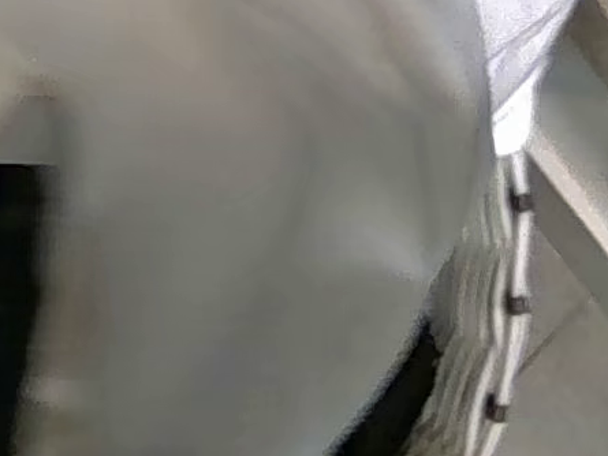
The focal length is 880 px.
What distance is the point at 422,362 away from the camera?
353 millimetres

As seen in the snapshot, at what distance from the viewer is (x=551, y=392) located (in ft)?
2.569

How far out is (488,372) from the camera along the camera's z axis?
0.347 m

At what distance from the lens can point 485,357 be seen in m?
0.346

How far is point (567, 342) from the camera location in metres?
0.786

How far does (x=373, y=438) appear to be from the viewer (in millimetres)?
340
